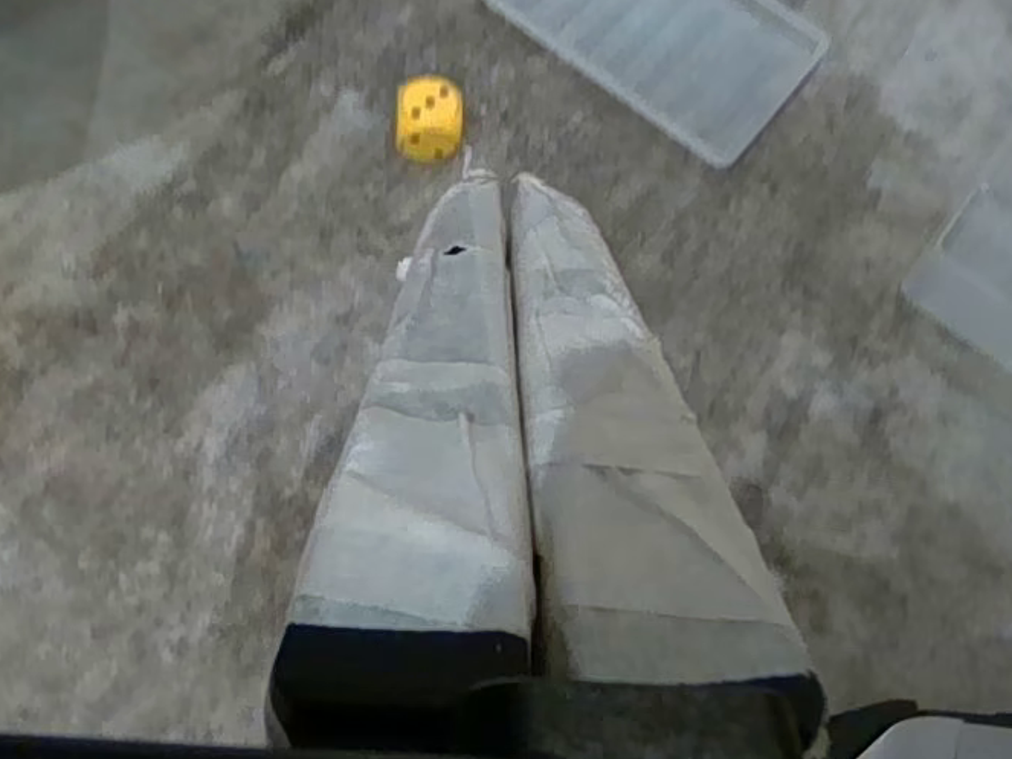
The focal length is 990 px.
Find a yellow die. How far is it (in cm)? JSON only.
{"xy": [431, 96], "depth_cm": 76.0}
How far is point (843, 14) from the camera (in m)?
0.894
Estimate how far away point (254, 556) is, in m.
0.657
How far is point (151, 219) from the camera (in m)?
0.758
